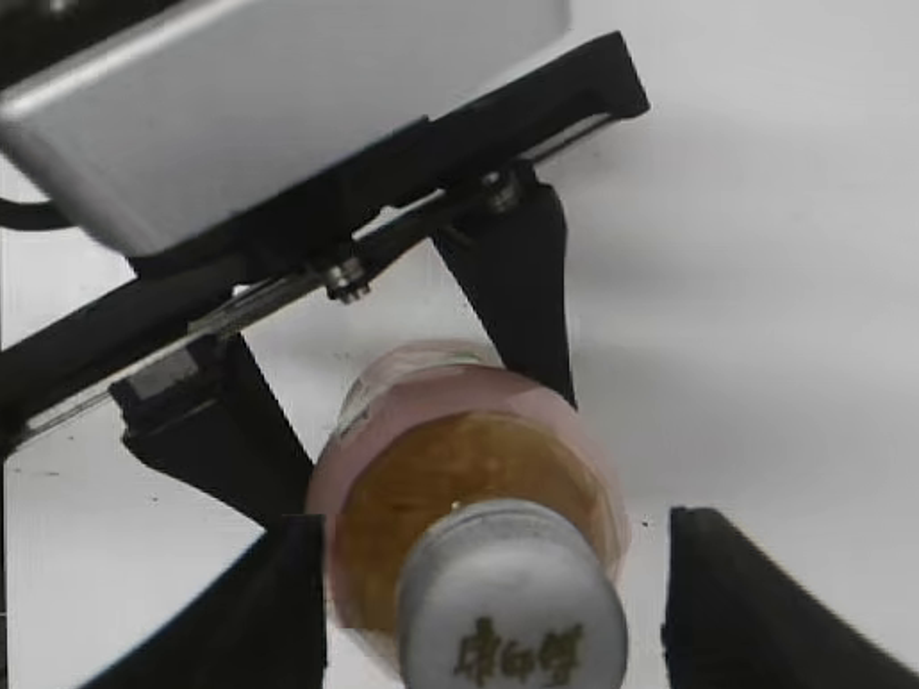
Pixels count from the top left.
Sideways, where's the cap located at [511, 629] compared to the fingertips? Use cm. Reply in plain English.
=> 0.1 cm right, roughly.
Need the vertical delta between the gripper's pointing axis and the cap located at [511, 629] in end-effector coordinates. Use cm. Reply in plain English.
=> Roughly 0.2 cm down.
